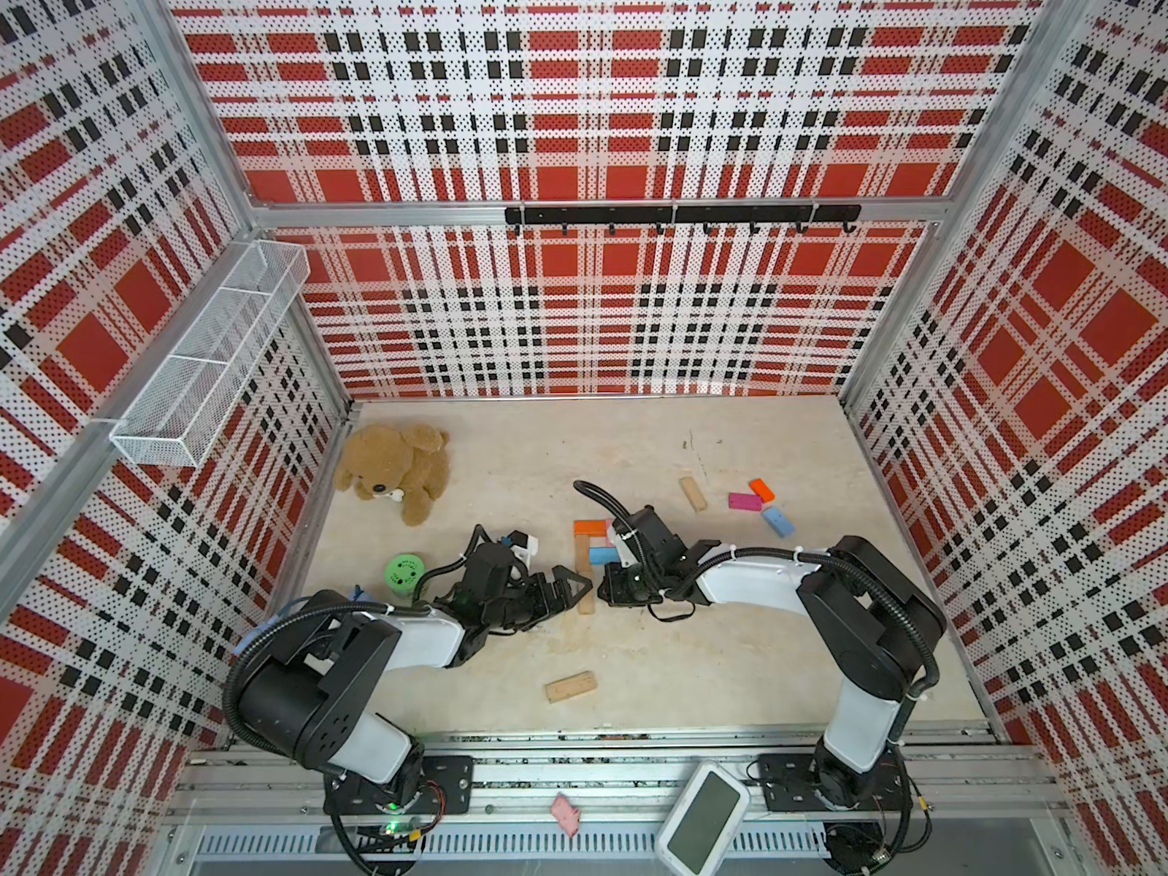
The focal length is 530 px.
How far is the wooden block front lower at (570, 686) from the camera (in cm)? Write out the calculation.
Actual size ~ 8.3 cm
Opposite edges: (544, 694), (596, 679)
Apparent size = sqrt((596 - 544)**2 + (694 - 679)**2) = 54 px
Depth = focal length * actual size / apparent size = 530 * 8.3 / 54 = 81.5 cm
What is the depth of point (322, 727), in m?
0.43
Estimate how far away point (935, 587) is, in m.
0.99
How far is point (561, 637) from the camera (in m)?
0.89
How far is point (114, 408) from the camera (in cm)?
63.6
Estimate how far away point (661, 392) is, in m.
1.28
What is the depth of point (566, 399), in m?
1.26
